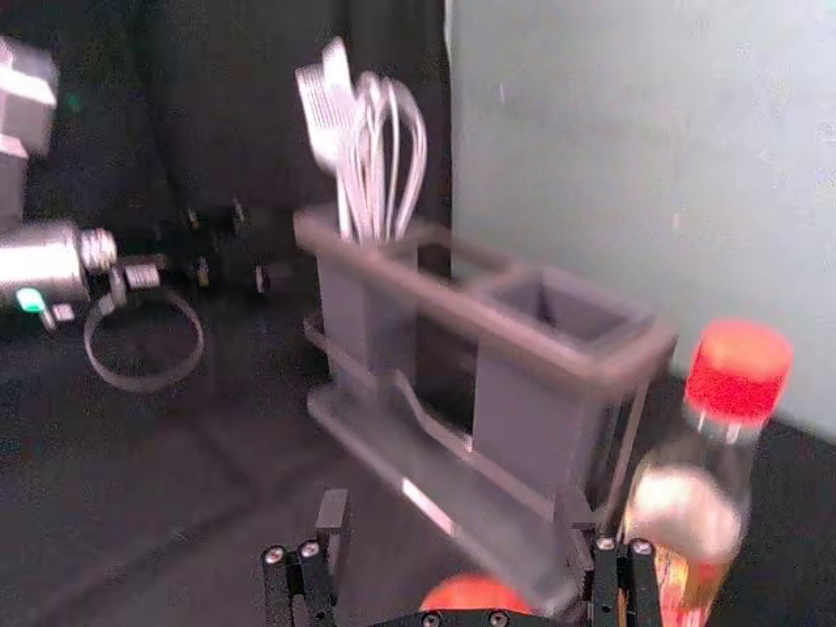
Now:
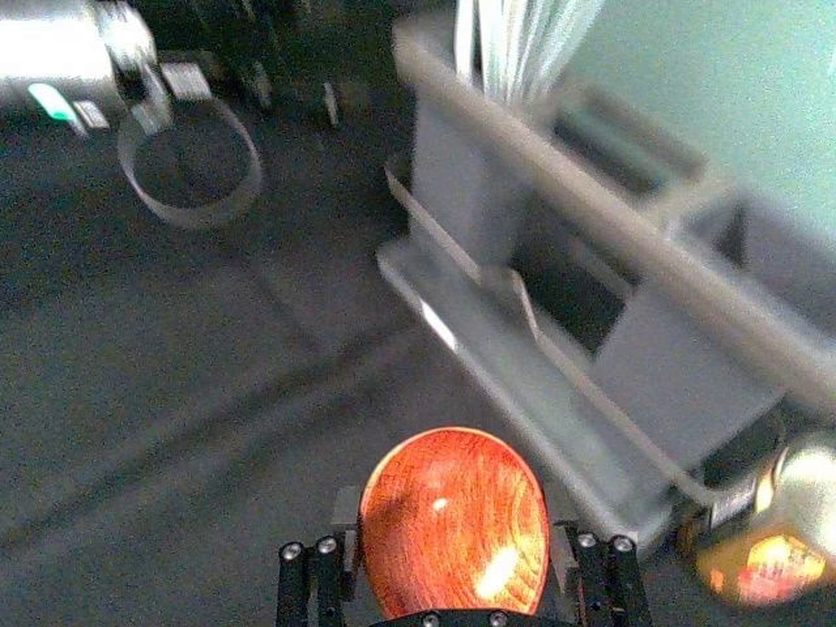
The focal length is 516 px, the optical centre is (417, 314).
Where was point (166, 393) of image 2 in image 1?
[104, 545]
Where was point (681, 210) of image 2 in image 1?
[492, 288]
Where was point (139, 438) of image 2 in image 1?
[70, 592]
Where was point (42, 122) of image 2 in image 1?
[22, 335]
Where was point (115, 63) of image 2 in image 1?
[82, 263]
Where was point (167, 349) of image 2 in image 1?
[110, 504]
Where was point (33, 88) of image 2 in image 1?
[20, 292]
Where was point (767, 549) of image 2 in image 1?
hidden
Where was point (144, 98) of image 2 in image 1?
[107, 292]
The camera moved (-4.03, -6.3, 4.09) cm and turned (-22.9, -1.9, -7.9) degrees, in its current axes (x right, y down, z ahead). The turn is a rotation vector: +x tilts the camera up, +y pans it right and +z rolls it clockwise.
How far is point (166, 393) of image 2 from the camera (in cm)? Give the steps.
In image 1: (104, 545)
Lens distortion: small
With the camera's turn undone = (104, 545) rotated by (22.9, 1.9, 7.9) degrees = (136, 285)
Parallax in y = 285 - 393 = -108 px
Pixels from centre = 285 - 314 = -29 px
Depth = (focal length · move down - pixels from centre · move ahead) / parallax = (516 · (-6.3) - (-29) · 4.09) / (-108) = (-3250.8 - (-118.61)) / (-108) = -3132.19 / (-108) = 29.0 cm
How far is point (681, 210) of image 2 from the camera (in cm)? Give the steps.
In image 1: (492, 288)
Lens distortion: small
With the camera's turn undone = (492, 288) rotated by (22.9, 1.9, 7.9) degrees = (537, 78)
Parallax in x = 537 - 681 = -144 px
Pixels from centre = 537 - 417 = 120 px
Depth = (focal length · move right - pixels from centre · move ahead) / parallax = (516 · (-4.03) - 120 · 4.09) / (-144) = (-2079.48 - 490.8) / (-144) = -2570.28 / (-144) = 17.8 cm
